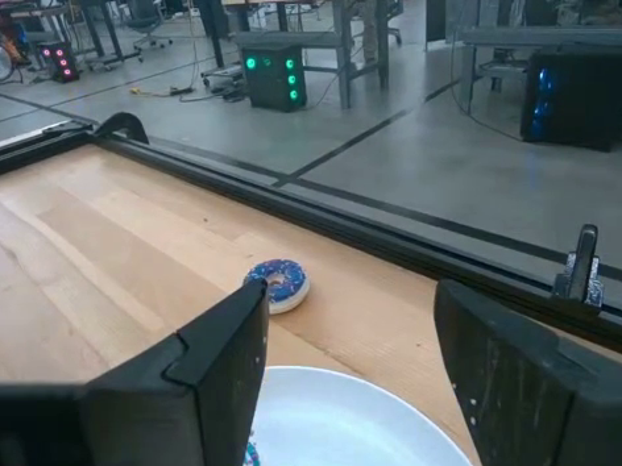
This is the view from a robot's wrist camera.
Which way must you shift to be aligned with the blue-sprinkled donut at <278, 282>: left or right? left
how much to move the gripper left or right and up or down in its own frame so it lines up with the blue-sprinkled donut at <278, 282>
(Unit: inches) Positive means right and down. (-1.3, 3.3)
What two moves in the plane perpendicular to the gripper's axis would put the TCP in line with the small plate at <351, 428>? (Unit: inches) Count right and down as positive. (0.4, 4.1)
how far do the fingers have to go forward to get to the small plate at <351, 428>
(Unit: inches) 2.5
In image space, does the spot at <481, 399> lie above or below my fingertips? below
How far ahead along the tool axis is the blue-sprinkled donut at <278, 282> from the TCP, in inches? 7.2
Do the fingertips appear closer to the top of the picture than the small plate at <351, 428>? yes
